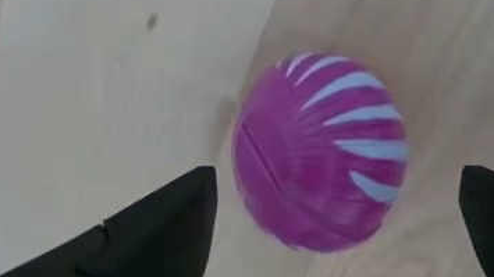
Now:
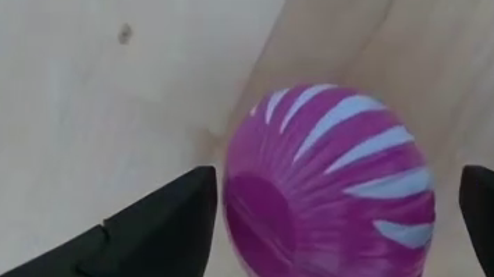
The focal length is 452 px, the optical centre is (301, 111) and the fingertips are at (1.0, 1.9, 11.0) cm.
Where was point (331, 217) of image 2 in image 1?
[321, 160]
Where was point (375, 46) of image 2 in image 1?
[358, 19]
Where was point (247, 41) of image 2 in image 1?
[249, 22]
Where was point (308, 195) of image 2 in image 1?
[306, 138]
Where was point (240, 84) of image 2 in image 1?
[248, 58]
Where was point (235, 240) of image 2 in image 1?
[237, 162]
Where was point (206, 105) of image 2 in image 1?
[221, 77]
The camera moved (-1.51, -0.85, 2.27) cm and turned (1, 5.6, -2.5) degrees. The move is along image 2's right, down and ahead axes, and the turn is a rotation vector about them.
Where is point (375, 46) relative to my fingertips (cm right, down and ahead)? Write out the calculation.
Same point in image 1: (358, 19)
Lens distortion: small
With the camera's turn undone = (358, 19) rotated by (-1, -5.6, 2.5) degrees = (317, 29)
Disparity in x = 317 - 375 = -58 px
Pixels from centre = 317 - 301 = 16 px
Depth = (focal length × move right - pixels from centre × move ahead) / disparity = (452 × (-1.51) - 16 × 2.27) / (-58) = (-682.52 - 36.32) / (-58) = -718.84 / (-58) = 12.4 cm
Right of the camera = (x - centre x) × depth / focal length = (375 - 301) × 12.4 / 452 = 2.0 cm
Down from the camera = (y - centre y) × depth / focal length = (46 - 111) × 12.4 / 452 = -1.8 cm
Offset = (right, down, depth) - fingertips = (2.0, -1.8, 12.4) - (1.0, 1.9, 11.0) = (1.0, -3.7, 1.4) cm
Would closing now pinch that exact spot? no
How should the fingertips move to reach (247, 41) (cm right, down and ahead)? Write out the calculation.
Same point in image 1: (249, 22)
Lens distortion: small
With the camera's turn undone = (249, 22) rotated by (-1, -5.6, 2.5) degrees = (208, 26)
Disparity in x = 208 - 247 = -39 px
Pixels from centre = 208 - 301 = -93 px
Depth = (focal length × move right - pixels from centre × move ahead) / disparity = (452 × (-1.51) - (-93) × 2.27) / (-39) = (-682.52 - (-211.11)) / (-39) = -471.41 / (-39) = 12.1 cm
Right of the camera = (x - centre x) × depth / focal length = (247 - 301) × 12.1 / 452 = -1.4 cm
Down from the camera = (y - centre y) × depth / focal length = (41 - 111) × 12.1 / 452 = -1.9 cm
Offset = (right, down, depth) - fingertips = (-1.4, -1.9, 12.1) - (1.0, 1.9, 11.0) = (-2.4, -3.8, 1.1) cm
Would closing now pinch that exact spot? no
